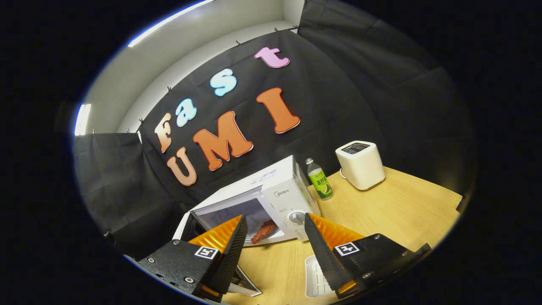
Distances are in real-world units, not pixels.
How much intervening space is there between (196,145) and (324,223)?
3.252ft

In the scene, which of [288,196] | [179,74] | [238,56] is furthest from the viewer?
[179,74]

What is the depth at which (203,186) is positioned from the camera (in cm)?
91.4

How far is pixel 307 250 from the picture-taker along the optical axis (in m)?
0.275

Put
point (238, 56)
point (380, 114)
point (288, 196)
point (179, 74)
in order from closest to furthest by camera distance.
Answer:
1. point (288, 196)
2. point (380, 114)
3. point (238, 56)
4. point (179, 74)

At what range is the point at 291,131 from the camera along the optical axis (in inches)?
31.15

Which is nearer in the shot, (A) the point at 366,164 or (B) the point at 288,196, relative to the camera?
(B) the point at 288,196

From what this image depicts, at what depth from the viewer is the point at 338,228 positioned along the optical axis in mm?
97

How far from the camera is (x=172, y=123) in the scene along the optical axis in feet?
2.851

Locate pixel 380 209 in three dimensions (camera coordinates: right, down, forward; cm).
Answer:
(31.2, 17.6, 26.9)

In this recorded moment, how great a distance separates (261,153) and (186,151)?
591mm

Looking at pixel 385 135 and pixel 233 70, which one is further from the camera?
pixel 233 70

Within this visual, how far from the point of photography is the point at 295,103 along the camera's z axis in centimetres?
76.7

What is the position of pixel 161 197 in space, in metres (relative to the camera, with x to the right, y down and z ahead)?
(-0.942, 0.403, 0.809)

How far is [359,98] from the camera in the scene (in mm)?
665

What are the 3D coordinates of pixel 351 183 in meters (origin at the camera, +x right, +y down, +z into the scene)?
(0.347, 0.140, 0.521)

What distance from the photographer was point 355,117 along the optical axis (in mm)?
694

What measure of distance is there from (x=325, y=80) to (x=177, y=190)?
140.0 centimetres

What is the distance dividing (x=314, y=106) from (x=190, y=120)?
0.889 meters

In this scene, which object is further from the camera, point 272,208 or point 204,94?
point 204,94

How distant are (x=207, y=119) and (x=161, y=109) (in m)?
0.595

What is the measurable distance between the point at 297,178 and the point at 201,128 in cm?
84.7

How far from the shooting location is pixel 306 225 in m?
0.131
